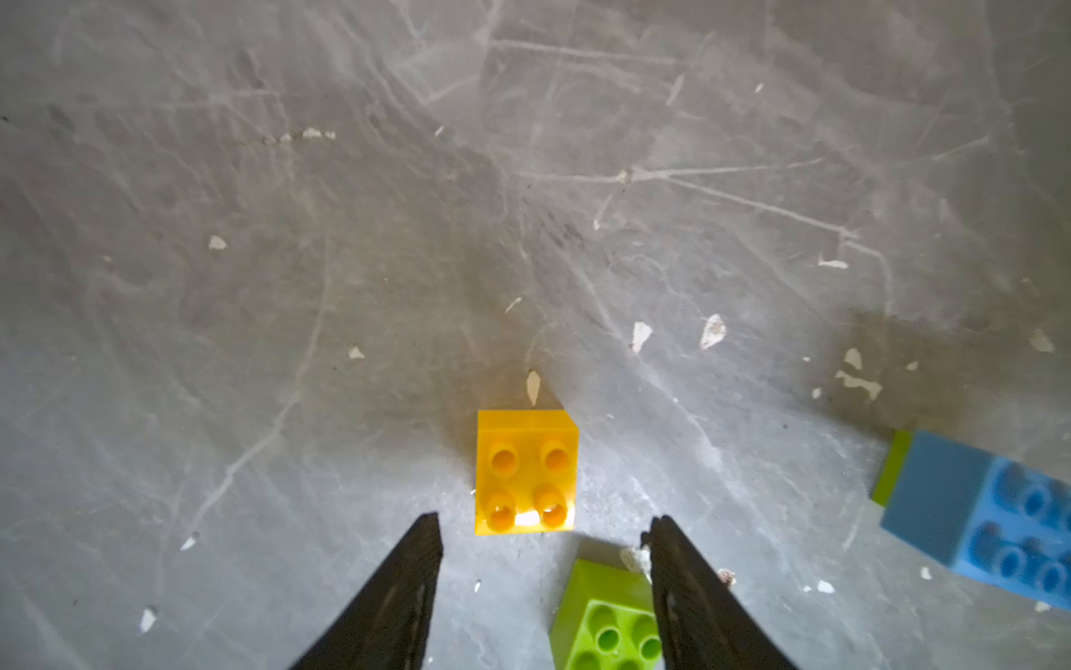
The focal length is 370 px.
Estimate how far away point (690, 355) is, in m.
0.143
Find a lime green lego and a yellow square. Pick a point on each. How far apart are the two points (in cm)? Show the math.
Lime green lego: at (901, 440), depth ≈ 16.0 cm
Yellow square: at (526, 440), depth ≈ 11.4 cm
Offset in the image plane ≈ 16.0 cm
Depth offset = 16.0 − 11.4 = 4.6 cm
Straight-line distance = √(offset in the image plane² + depth offset²) = √(16.0² + 4.6²) = 16.6 cm
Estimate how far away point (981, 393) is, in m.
0.168
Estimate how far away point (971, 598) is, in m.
0.179
